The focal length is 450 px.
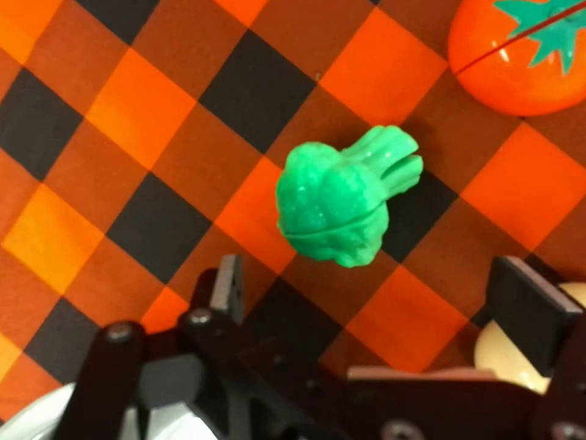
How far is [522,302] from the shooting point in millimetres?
142

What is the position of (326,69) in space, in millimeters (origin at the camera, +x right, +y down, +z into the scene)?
(15, -68, 204)

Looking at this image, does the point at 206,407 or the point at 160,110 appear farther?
the point at 160,110

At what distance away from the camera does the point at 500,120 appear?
0.651 ft

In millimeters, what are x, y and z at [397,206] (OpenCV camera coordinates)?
(48, -6, 208)

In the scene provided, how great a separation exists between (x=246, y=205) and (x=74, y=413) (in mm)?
141

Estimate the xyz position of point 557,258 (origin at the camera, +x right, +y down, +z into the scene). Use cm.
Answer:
(11.8, 1.7, 20.3)

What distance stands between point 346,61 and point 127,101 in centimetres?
10.6

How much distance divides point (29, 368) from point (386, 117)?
227 mm

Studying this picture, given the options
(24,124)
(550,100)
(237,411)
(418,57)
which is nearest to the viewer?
(237,411)

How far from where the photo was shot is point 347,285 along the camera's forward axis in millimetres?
215

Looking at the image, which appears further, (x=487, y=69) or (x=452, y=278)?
(x=452, y=278)

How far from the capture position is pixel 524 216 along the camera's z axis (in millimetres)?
202

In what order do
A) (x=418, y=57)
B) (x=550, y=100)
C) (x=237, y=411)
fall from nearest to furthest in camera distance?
1. (x=237, y=411)
2. (x=550, y=100)
3. (x=418, y=57)

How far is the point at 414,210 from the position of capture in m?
0.207

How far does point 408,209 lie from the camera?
0.208 m

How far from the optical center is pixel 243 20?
0.205m

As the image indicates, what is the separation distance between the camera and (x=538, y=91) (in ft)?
0.508

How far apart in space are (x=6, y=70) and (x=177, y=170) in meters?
0.100

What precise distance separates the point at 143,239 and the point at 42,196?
2.26 inches

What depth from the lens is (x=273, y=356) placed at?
9.3 cm

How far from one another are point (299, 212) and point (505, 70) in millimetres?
88

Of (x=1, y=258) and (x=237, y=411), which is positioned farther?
(x=1, y=258)
